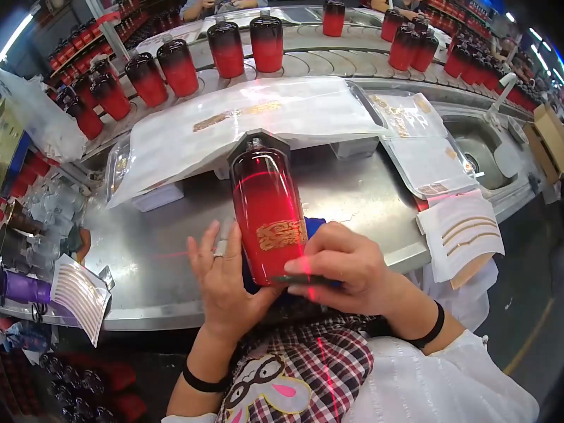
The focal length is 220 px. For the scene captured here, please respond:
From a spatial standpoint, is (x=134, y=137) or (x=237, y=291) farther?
(x=134, y=137)

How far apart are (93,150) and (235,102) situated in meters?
0.466

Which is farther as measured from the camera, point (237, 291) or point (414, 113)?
point (414, 113)

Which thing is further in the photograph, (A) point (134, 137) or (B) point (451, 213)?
(A) point (134, 137)

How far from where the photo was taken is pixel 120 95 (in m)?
0.431

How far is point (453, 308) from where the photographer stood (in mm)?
686

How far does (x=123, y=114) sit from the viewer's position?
0.480 meters

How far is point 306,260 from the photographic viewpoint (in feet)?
0.600

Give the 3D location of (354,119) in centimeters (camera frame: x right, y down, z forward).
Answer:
(14.9, -18.8, 39.9)

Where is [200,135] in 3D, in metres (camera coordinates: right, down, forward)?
(-0.159, -0.152, 0.391)

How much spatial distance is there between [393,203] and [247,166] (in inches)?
11.14

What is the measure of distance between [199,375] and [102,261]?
1.109 feet

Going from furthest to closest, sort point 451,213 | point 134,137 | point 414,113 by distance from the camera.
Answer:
point 414,113, point 134,137, point 451,213

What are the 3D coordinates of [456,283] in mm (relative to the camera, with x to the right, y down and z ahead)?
(342, 132, 301)

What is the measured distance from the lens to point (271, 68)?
0.516 meters

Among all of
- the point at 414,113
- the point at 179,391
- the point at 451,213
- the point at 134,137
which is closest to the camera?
the point at 179,391

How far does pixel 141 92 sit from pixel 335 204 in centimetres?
58.2

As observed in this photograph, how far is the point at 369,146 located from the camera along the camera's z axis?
0.397 m

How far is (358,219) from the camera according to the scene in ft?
1.203

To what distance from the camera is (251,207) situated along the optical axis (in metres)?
0.263

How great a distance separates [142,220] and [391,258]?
50.4cm

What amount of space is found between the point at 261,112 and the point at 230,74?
21.7 cm

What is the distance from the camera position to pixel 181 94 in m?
0.490
